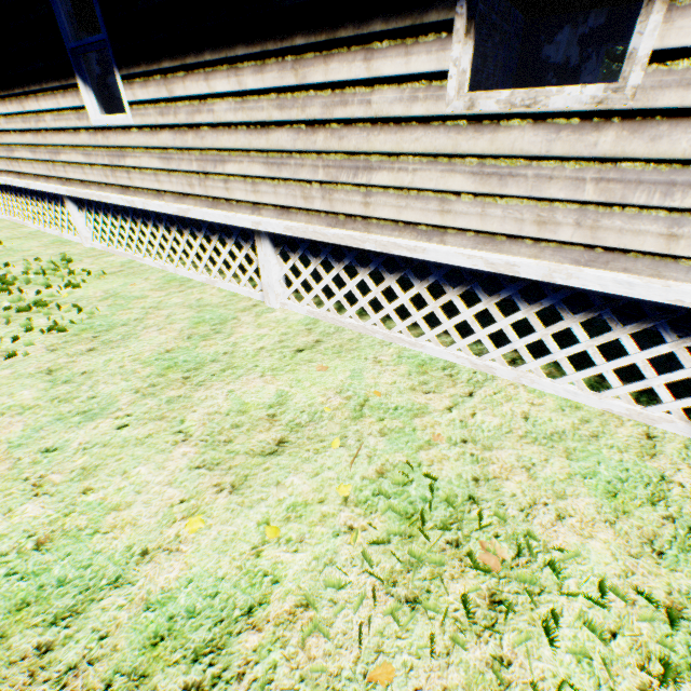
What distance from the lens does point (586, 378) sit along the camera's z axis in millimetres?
3037

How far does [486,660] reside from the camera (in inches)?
56.9

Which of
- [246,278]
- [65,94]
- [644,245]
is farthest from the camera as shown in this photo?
[65,94]

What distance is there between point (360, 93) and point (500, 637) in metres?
3.40

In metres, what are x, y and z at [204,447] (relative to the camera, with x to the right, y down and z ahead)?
(-0.99, 0.72, 2.44)

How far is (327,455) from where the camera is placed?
2.37m

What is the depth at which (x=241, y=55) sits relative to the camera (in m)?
3.02

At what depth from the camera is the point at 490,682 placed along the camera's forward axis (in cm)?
139

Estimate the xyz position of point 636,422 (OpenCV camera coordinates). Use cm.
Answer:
(217, 58, 258)

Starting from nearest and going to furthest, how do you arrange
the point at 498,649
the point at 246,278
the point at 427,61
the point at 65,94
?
the point at 498,649 → the point at 427,61 → the point at 246,278 → the point at 65,94

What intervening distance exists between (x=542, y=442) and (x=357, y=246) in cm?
212

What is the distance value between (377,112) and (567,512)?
2962mm

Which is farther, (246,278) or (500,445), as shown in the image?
(246,278)

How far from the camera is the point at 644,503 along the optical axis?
2.03 m

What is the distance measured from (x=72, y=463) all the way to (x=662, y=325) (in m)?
4.04

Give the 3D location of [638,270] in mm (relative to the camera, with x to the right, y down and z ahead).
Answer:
(1816, -465, 2141)

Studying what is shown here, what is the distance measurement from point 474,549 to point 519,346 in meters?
1.67

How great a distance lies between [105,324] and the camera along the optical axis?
13.2 feet

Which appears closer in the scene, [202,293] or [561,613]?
[561,613]

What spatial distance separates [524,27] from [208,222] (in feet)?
34.3

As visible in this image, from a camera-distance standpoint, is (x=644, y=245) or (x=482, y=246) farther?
(x=482, y=246)

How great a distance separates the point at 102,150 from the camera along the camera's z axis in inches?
194

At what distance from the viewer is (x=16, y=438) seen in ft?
8.30
